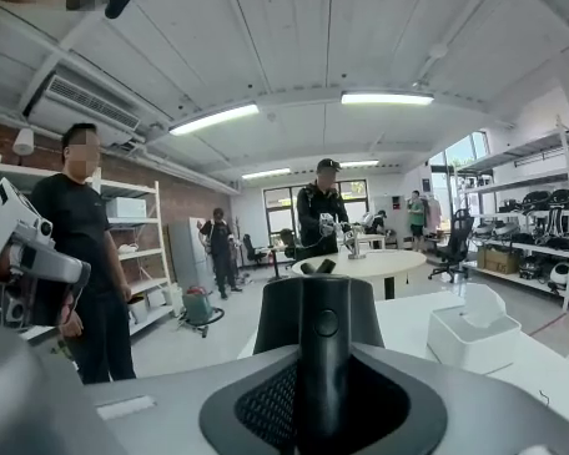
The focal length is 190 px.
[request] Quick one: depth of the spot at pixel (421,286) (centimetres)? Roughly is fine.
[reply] Around 219 cm.
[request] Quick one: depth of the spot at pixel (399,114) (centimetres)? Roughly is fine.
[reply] Around 254 cm.
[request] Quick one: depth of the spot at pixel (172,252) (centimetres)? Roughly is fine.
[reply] Around 344 cm.
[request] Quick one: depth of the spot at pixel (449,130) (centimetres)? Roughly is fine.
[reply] Around 269 cm.
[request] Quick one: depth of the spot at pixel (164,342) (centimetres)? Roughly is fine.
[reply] Around 185 cm.
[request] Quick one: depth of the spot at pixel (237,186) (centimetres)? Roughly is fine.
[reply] Around 528 cm.
